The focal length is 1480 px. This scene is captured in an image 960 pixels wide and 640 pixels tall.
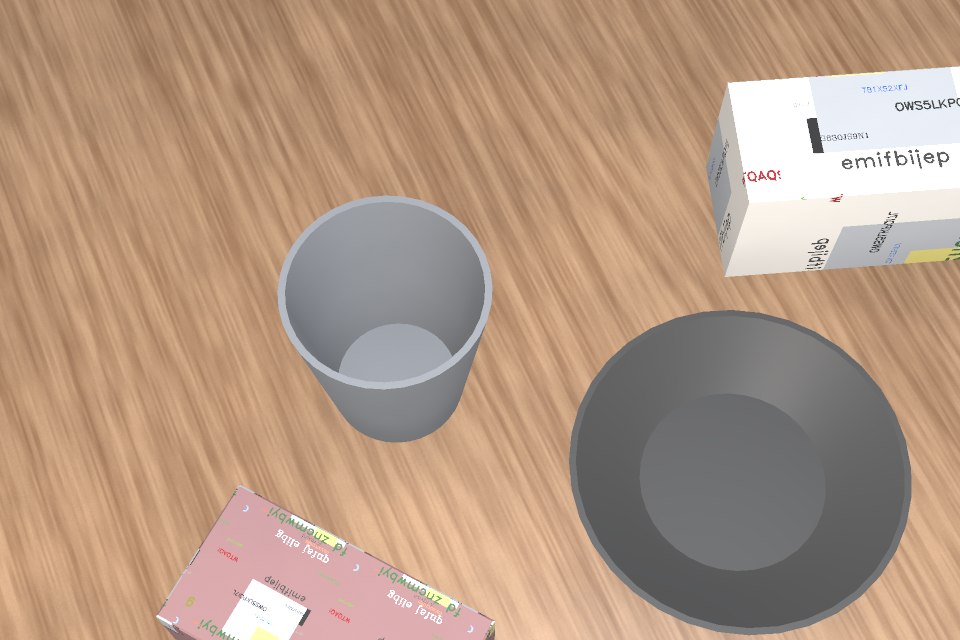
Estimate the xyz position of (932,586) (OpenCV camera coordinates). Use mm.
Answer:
(198, 116, 646)

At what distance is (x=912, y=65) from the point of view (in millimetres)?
759

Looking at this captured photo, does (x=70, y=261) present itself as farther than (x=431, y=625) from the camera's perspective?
Yes

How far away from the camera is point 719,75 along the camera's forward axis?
757mm

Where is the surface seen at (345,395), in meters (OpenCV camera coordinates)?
(-0.055, 0.031, 0.605)

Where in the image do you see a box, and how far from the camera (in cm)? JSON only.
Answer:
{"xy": [837, 171], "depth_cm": 64.7}

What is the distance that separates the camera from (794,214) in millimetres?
655

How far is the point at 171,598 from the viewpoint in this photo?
0.571 m

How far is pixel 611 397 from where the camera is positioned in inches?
26.11

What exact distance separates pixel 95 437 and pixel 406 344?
0.487ft

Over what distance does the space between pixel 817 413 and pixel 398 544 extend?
0.198 metres

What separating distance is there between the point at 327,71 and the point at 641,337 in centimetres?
22.2

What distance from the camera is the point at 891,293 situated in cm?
70.5

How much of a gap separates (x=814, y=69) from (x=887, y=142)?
0.116 m

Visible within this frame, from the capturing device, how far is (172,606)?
0.569m

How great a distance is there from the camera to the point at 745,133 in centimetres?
65.6

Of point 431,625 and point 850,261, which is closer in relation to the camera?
point 431,625

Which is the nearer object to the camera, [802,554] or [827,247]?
[802,554]
